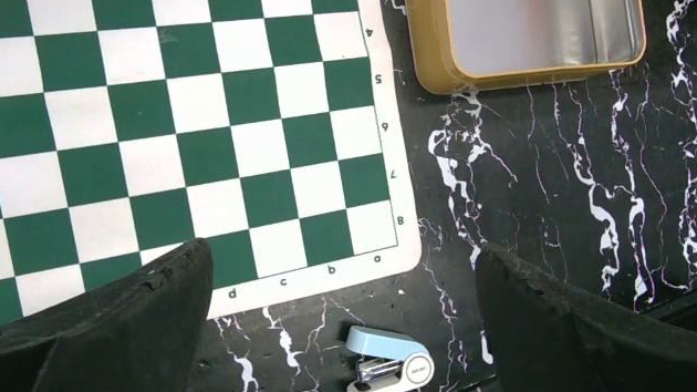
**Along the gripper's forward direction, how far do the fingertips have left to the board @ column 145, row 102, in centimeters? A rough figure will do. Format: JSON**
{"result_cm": 17}

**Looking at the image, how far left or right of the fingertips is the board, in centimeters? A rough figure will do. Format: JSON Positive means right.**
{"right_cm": -14}

